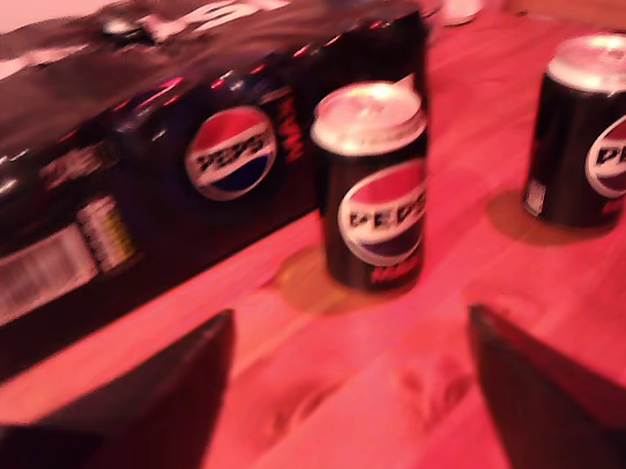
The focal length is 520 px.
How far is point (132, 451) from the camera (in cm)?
8.3
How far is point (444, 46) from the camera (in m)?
0.664
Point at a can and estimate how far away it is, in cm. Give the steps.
Pixel: (600, 83)
Endpoints: (561, 224), (615, 35)
Apparent span = √((615 - 561)² + (224 - 35)²) = 197 px
Real span ≈ 12.1 cm
Distance = focal length · real span / apparent span = 520 · 12.1 / 197 = 31.9 cm
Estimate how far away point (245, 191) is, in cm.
34.7
